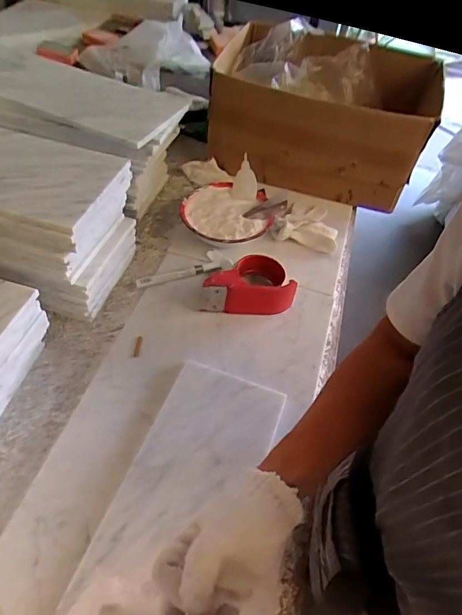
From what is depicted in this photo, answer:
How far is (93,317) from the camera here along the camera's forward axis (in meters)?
0.68

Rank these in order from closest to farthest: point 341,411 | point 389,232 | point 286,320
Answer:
1. point 341,411
2. point 286,320
3. point 389,232

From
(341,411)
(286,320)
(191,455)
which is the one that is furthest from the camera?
(286,320)

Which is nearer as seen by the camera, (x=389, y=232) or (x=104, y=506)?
(x=104, y=506)

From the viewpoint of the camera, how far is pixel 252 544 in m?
0.34

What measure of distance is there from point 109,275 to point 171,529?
1.196ft

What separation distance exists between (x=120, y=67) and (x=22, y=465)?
952 mm

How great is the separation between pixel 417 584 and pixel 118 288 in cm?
58.2

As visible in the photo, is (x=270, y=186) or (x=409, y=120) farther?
(x=270, y=186)

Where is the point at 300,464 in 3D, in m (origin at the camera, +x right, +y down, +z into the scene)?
(0.060, 0.137, 0.382)

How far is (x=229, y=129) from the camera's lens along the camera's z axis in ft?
2.72

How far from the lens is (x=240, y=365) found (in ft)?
2.10

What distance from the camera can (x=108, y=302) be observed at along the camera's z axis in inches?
27.96

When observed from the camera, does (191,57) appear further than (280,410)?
Yes

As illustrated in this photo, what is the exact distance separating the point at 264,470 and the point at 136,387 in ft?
0.92

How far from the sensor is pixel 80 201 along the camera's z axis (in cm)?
53.3

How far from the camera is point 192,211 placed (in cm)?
77.8

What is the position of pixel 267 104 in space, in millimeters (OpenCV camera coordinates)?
(67, -372, 802)

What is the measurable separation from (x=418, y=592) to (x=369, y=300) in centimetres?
178.1

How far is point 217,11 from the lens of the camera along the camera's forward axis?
130.6 cm

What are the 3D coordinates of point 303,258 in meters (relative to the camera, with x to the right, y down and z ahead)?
(0.128, -0.088, 0.779)

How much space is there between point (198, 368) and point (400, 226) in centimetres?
158.9

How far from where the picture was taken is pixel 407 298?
384 mm
